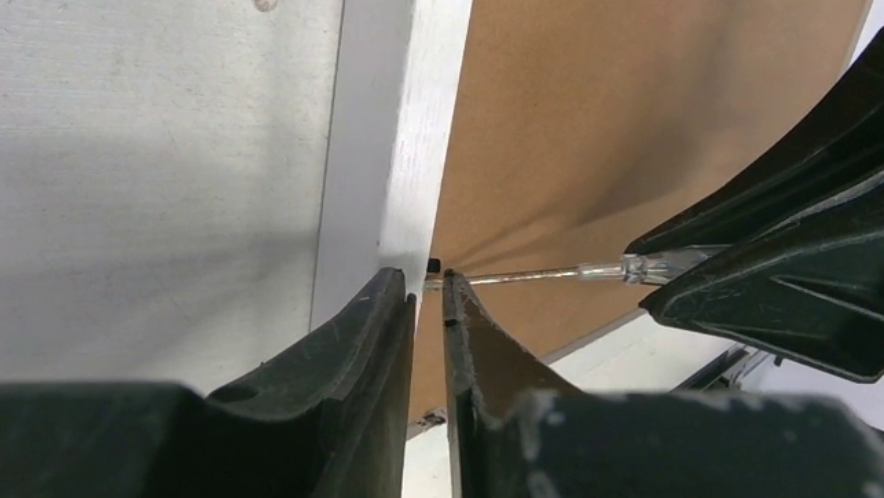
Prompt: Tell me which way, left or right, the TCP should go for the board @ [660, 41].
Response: Right.

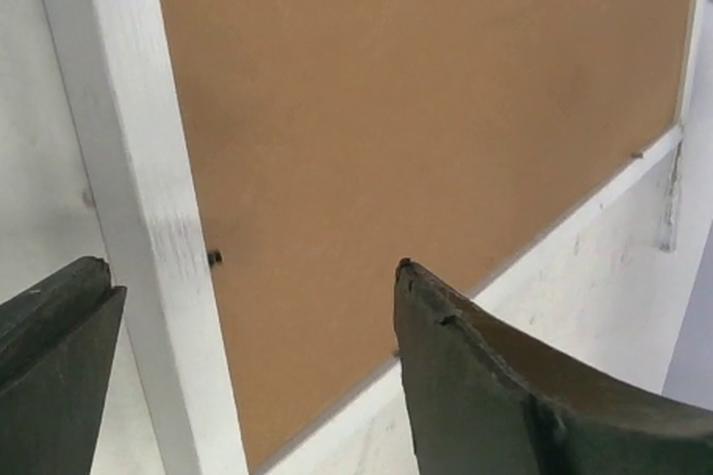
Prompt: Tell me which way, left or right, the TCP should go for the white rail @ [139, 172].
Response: Left.

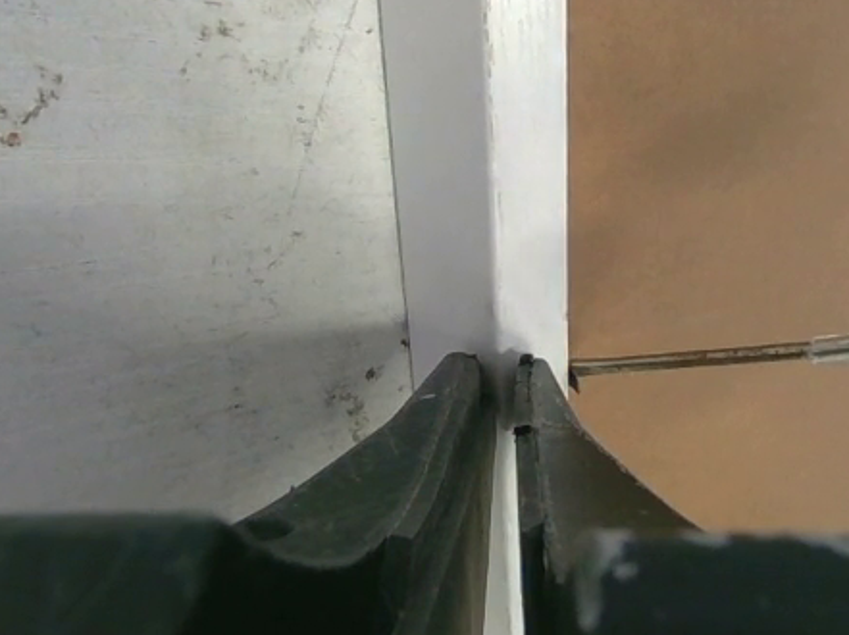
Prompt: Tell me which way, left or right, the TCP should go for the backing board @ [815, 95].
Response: Right.

